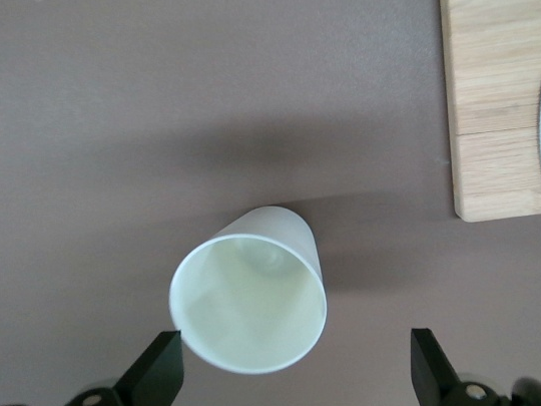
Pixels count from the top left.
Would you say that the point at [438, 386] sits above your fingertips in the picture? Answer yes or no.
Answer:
No.
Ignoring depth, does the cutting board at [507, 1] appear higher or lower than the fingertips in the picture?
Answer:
In the picture, the cutting board at [507, 1] appears higher than the fingertips.
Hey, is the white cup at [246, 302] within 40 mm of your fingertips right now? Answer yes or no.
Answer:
No.
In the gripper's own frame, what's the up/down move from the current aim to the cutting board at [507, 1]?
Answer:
Target offset 159 mm up.
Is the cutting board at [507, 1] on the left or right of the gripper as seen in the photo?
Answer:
Right.
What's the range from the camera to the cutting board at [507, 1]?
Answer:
About 211 mm from the camera.
